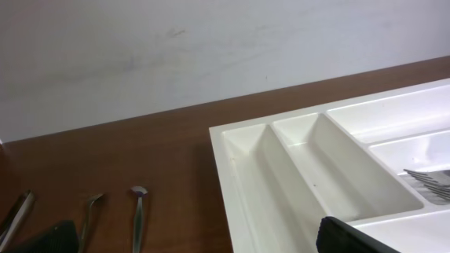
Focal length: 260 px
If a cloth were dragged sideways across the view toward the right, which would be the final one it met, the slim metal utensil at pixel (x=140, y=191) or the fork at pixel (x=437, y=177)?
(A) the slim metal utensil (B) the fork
(B)
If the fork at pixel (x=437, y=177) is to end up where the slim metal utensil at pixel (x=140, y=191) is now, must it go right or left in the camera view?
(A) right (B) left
(B)
